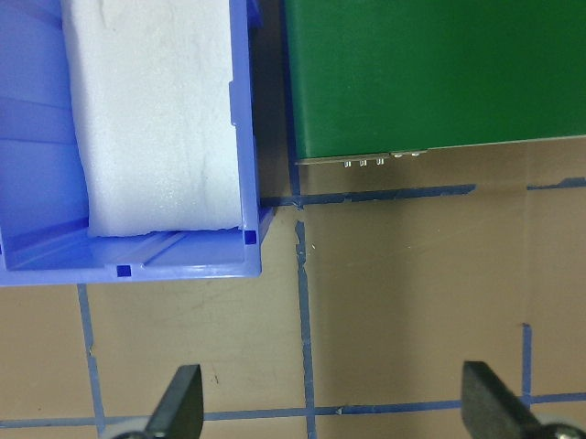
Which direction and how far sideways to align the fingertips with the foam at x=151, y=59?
left 14.8 cm
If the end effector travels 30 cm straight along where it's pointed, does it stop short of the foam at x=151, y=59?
no
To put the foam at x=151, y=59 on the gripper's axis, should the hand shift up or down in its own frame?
up
